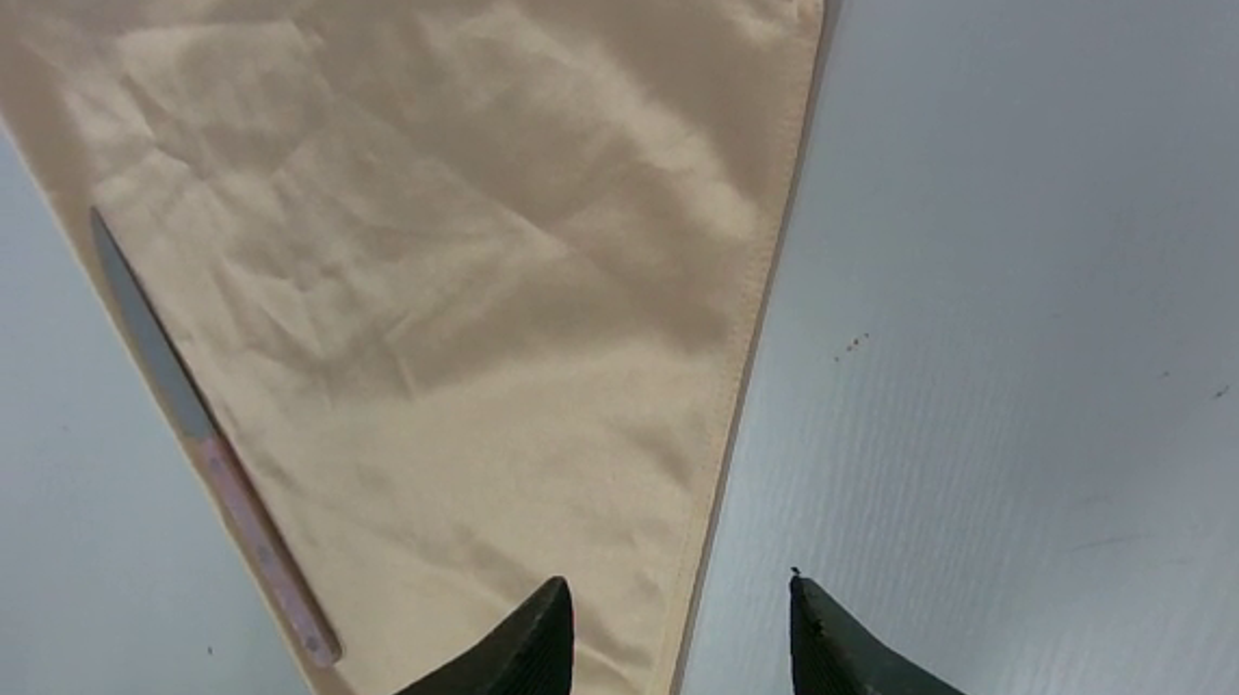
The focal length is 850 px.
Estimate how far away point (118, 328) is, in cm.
39.4
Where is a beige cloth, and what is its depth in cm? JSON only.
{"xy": [445, 206], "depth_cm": 31.9}
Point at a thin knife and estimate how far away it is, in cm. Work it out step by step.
Pixel: (185, 405)
Edge pixels: (93, 239), (328, 663)
Apparent span = sqrt((328 - 93)**2 + (663 - 239)**2) = 485 px
Physical span ~ 22.6 cm
Distance from the camera = focal length * physical span / apparent span = 850 * 22.6 / 485 = 39.6 cm
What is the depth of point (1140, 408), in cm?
24.8
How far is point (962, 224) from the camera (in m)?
0.26
